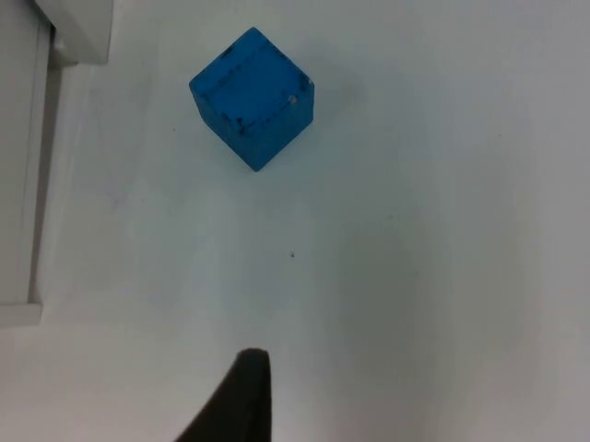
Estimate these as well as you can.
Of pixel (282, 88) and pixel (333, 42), pixel (333, 42) is lower.
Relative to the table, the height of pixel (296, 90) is 2 in.
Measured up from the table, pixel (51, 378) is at 0 in.
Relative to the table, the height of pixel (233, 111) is 2 in.
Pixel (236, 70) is 2 in above the table.
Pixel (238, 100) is 2 in above the table.
